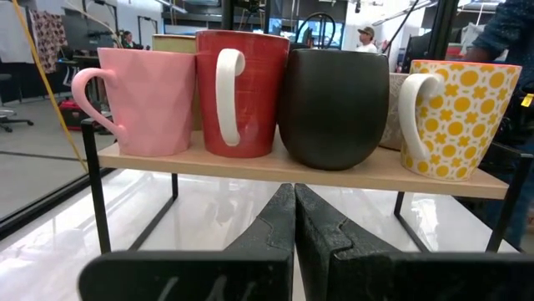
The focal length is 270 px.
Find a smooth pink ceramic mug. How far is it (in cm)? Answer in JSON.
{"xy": [148, 78], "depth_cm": 24.6}
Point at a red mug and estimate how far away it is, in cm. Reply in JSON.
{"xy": [242, 58], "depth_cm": 24.1}
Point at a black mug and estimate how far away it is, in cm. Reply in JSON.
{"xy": [332, 104], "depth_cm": 23.1}
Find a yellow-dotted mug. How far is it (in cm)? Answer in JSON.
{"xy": [455, 94], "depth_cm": 23.2}
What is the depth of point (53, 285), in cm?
30.4
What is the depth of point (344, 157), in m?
0.255
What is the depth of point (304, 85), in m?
0.239
